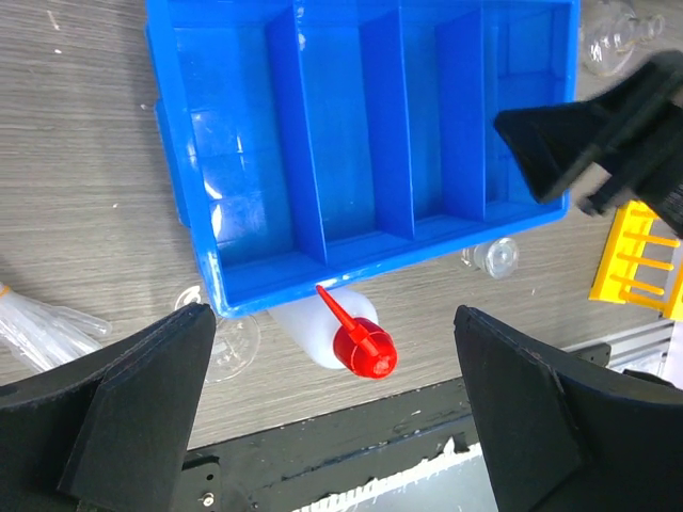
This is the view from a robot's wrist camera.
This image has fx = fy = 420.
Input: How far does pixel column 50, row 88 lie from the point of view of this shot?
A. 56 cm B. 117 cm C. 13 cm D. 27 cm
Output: D. 27 cm
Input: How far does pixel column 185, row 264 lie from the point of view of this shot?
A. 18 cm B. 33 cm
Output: B. 33 cm
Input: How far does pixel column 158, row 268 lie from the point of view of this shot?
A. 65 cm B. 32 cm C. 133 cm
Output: B. 32 cm
